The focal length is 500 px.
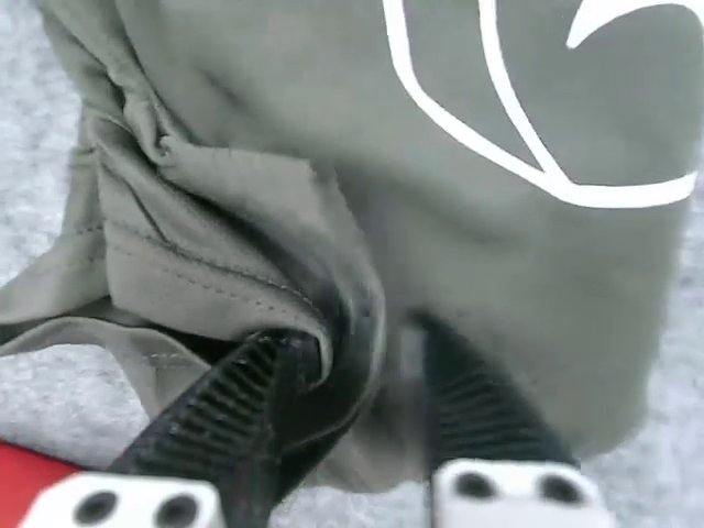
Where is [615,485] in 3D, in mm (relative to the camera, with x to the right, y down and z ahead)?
(101, 86, 187)

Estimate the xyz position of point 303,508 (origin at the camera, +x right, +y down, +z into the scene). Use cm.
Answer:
(-1.8, 10.6, 21.0)

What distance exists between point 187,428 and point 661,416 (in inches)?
6.22

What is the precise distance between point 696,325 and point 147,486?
15.5cm

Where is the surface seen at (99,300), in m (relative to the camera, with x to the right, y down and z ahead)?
(-0.074, 0.013, 0.150)

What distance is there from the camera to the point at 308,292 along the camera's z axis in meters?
0.132

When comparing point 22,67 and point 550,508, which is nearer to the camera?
point 550,508

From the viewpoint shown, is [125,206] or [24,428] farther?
[24,428]

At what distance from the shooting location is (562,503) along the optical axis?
0.073 metres

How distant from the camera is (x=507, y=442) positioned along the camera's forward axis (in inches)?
3.37

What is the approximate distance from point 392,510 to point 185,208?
5.99 inches

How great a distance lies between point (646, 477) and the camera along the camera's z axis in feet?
0.603

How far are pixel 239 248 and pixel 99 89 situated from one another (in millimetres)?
53

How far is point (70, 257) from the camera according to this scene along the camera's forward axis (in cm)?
14.6

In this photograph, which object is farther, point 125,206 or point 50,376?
point 50,376

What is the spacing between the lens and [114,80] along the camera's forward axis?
0.125 m

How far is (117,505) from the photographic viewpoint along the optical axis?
0.073 m

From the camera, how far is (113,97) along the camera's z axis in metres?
0.128

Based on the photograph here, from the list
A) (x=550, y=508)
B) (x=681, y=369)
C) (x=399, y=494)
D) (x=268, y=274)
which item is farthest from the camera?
(x=399, y=494)

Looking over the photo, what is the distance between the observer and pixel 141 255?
0.444 feet

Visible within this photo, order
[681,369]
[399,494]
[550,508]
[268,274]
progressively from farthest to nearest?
[399,494]
[681,369]
[268,274]
[550,508]

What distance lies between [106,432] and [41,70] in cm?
13.6

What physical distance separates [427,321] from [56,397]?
15.0cm
